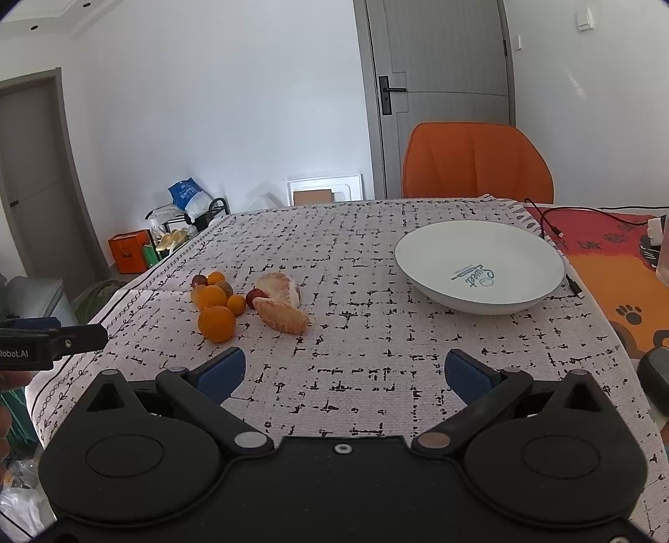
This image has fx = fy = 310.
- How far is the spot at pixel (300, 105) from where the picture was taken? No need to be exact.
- 5 feet
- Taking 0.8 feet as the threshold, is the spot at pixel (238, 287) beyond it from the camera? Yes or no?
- yes
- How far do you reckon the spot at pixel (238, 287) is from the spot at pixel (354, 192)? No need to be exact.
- 5 feet
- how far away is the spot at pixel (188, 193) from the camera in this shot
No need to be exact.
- 6 feet
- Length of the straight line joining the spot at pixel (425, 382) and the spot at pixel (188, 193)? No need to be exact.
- 7 feet
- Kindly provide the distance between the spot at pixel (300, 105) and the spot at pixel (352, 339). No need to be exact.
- 6 feet
